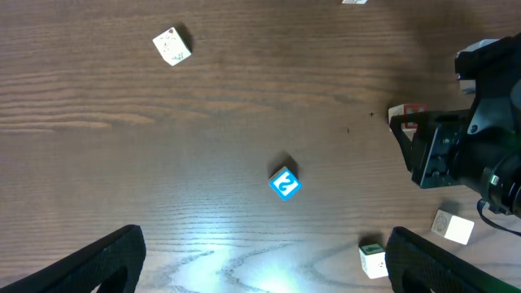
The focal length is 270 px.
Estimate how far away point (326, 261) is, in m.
0.36
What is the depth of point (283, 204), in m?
0.36
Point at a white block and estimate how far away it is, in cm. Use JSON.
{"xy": [453, 227], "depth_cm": 33.0}
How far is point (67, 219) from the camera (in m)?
0.35
